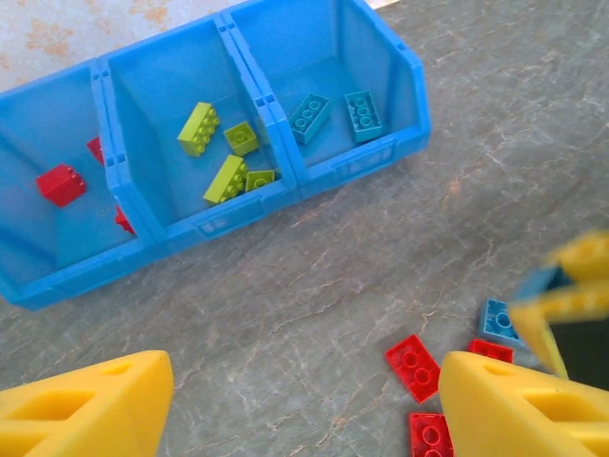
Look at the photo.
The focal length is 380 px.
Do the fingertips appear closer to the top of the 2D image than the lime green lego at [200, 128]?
No.
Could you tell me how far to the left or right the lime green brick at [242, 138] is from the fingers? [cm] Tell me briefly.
7.8 centimeters left, more or less.
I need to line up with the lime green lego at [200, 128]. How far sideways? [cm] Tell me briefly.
It comes to 13.2 centimeters left.
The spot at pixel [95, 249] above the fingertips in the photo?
Yes.
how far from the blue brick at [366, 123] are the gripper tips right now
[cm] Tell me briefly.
Looks like 40.2 centimeters.
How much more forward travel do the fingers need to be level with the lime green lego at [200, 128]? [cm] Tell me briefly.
Roughly 40.6 centimeters ahead of the tips.
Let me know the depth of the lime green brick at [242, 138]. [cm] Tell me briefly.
About 46.0 centimeters.
